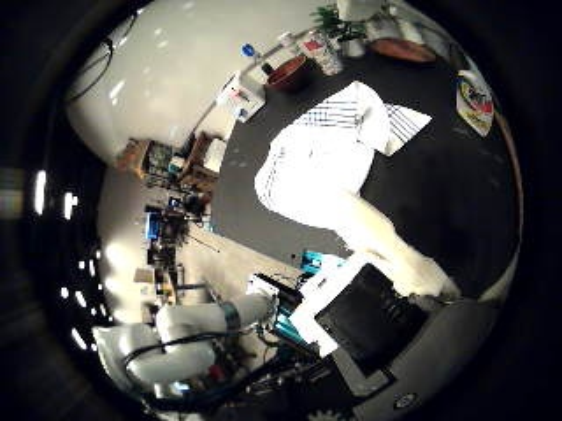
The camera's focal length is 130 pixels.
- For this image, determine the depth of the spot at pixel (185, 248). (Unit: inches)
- Around 130.3in.
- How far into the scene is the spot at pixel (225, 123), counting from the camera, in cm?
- Somewhere near 108.0cm.
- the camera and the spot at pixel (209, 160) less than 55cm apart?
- no
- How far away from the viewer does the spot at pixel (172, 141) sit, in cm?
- 135.7cm, roughly.
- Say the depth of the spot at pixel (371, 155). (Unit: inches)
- About 8.1in.
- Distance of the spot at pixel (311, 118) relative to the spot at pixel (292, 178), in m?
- 0.136m or so.
